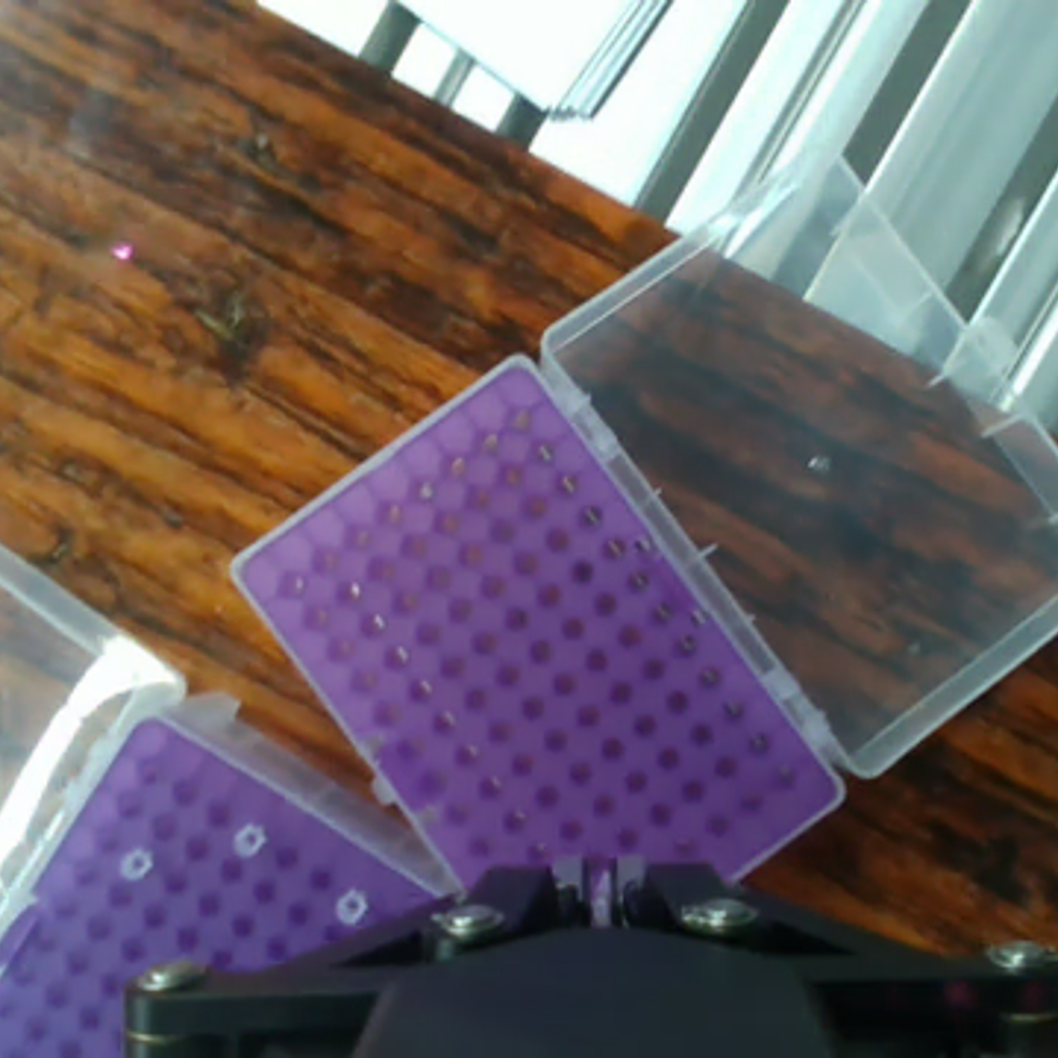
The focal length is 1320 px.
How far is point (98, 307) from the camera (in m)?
0.340
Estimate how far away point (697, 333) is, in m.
0.333
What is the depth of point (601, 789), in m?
0.291
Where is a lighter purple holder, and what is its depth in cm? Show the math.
Pixel: (565, 721)
Edges: (387, 792), (680, 575)
Apparent size = √((680 - 387)² + (792 - 575)²) = 365 px
True size ≈ 8.0 cm
Distance from the camera = focal length · true size / apparent size = 1320 · 8.0 / 365 = 28.9 cm
